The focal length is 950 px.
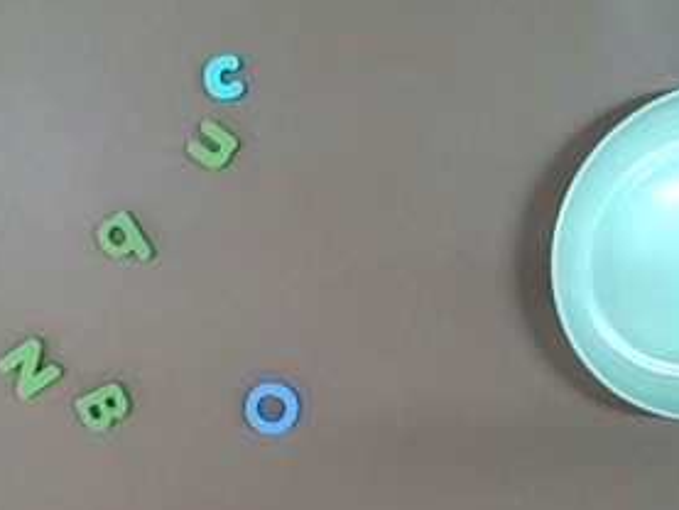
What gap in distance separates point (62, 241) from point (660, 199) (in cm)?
36.3

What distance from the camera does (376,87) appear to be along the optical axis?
59.4cm

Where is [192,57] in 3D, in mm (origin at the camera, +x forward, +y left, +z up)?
(584, 89, 116)

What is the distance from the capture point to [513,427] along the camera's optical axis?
611 mm

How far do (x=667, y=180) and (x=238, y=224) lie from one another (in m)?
0.257

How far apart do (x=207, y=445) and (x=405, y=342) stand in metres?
0.142

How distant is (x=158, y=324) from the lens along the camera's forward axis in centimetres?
59.0

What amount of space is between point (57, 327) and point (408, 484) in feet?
0.806

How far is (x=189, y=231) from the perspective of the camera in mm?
589

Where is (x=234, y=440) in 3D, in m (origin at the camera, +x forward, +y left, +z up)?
(0.597, 0.067, -0.118)

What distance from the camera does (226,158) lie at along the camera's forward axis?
0.584 m

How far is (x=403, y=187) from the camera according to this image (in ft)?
1.962

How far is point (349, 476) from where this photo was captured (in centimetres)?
60.4

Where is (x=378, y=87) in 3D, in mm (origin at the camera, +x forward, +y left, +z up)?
(594, -22, 98)

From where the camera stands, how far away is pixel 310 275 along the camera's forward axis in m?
0.596

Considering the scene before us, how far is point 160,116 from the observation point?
0.584 meters

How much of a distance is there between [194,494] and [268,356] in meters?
0.102

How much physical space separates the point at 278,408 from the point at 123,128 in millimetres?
197
